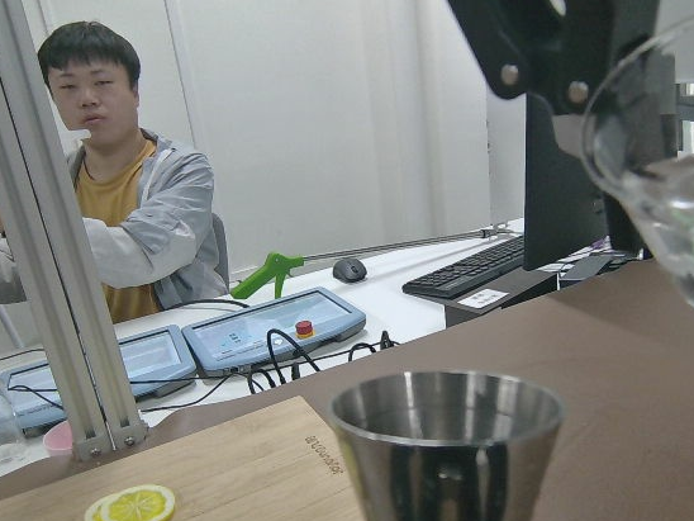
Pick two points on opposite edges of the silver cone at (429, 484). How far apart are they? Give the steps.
Physical size ≈ 3.4 cm
Endpoints: (356, 484), (541, 484)
Size in pixels = 541 - 356 = 185 px
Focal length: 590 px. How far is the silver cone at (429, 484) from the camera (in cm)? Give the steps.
Distance = focal length * physical size / size in pixels = 590 * 3.4 / 185 = 10.8 cm
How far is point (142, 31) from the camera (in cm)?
222.6
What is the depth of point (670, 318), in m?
0.787
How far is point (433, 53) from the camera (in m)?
2.433
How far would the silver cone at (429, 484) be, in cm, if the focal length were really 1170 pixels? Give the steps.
Distance = focal length * physical size / size in pixels = 1170 * 3.4 / 185 = 21.5 cm
